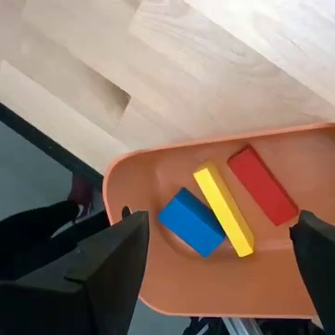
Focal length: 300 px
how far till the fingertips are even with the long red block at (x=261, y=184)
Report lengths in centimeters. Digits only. 15.0
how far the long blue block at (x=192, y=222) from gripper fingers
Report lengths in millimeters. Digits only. 172
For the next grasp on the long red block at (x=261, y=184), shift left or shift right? right
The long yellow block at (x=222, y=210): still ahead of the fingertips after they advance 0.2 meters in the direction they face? no
